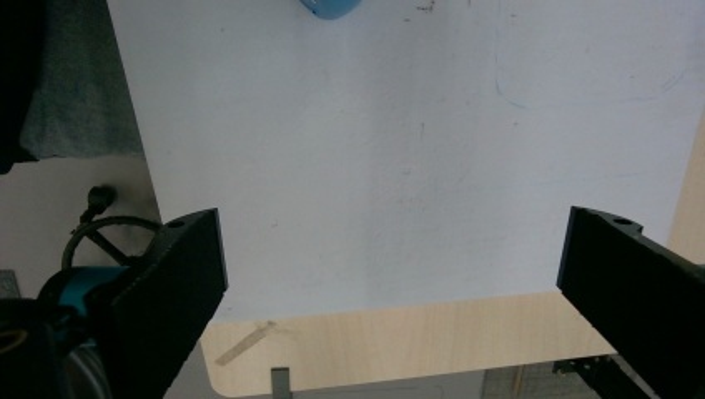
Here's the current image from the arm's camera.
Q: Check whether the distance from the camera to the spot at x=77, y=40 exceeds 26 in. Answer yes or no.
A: No
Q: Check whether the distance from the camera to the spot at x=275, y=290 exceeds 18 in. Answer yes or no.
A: No
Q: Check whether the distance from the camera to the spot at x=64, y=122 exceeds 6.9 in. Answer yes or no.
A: Yes
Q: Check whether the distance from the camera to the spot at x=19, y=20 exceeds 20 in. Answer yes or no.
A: No
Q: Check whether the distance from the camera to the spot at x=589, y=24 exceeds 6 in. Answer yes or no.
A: Yes
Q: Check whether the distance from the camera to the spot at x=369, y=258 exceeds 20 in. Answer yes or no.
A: No
